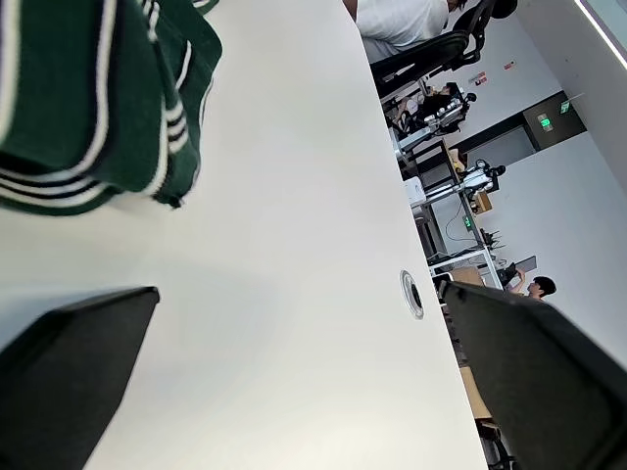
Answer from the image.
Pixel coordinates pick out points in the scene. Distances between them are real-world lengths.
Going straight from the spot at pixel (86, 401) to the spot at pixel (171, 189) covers 7.7 cm.
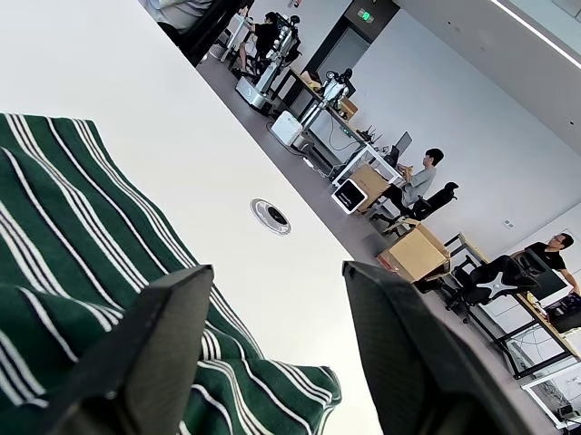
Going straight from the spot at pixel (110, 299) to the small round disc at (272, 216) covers 24.4 cm.
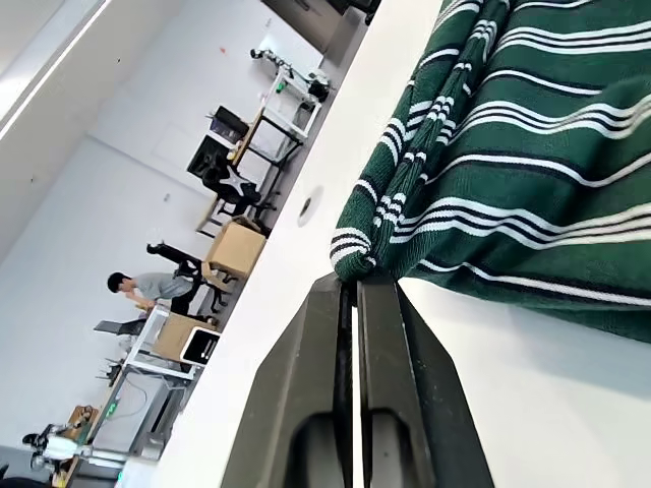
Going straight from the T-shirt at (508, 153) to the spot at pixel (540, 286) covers 4.8 cm.
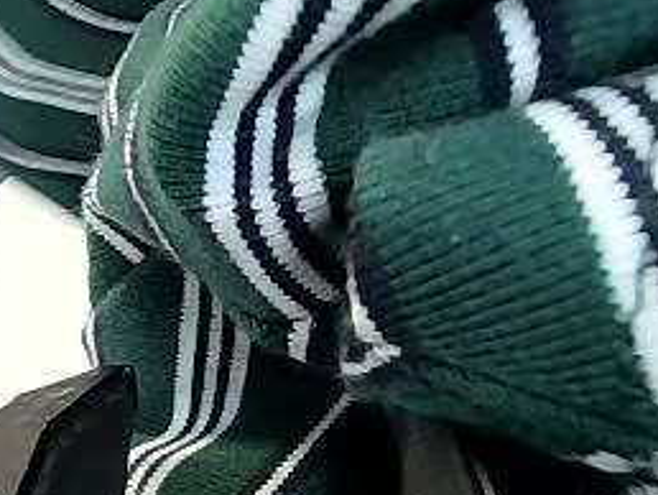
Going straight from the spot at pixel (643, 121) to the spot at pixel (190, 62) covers 3.7 cm.
